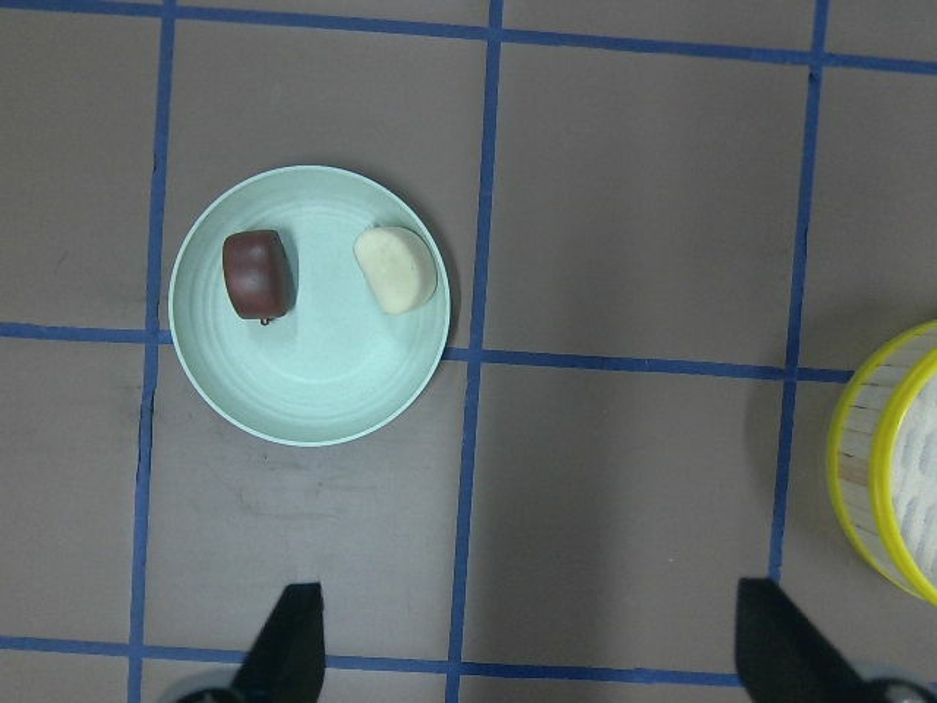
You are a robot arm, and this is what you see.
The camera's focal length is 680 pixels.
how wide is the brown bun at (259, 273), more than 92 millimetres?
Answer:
no
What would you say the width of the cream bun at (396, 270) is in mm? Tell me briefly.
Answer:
Around 50 millimetres across.
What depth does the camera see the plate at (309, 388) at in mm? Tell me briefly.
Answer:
508 millimetres, roughly.
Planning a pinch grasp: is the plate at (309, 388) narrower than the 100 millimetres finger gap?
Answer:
no
